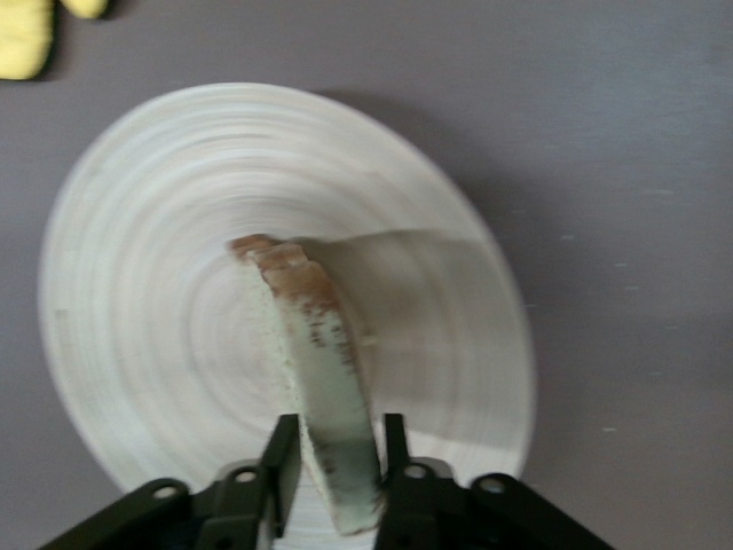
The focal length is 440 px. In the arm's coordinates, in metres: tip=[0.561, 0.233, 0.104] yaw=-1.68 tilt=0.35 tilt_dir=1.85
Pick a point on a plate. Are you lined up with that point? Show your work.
Plate: pixel (162, 378)
Where the gripper would land: (340, 438)
Gap right in the image ≈ -0.162 m
Gap up in the image ≈ -0.040 m (measured parallel to the ground, though from here the point appears above the landing spot)
Image right, in the arm's axes = (cos(yaw), sin(yaw)) = (cos(-1.68), sin(-1.68)) = (-0.109, -0.994)
Image up, in the arm's axes = (-sin(yaw), cos(yaw)) = (0.994, -0.109)
Move = gap right × image right + gap up × image up = -0.162 × (-0.109, -0.994) + (-0.040) × (0.994, -0.109) = (-0.022, 0.165) m
Target = tip + move = (0.561, 0.233) + (-0.022, 0.165) = (0.539, 0.398) m
Distance to move = √((-0.022)² + 0.165²) = 0.166 m
Lined up (within 0.02 m)? 0.166 ≥ 0.02, so no
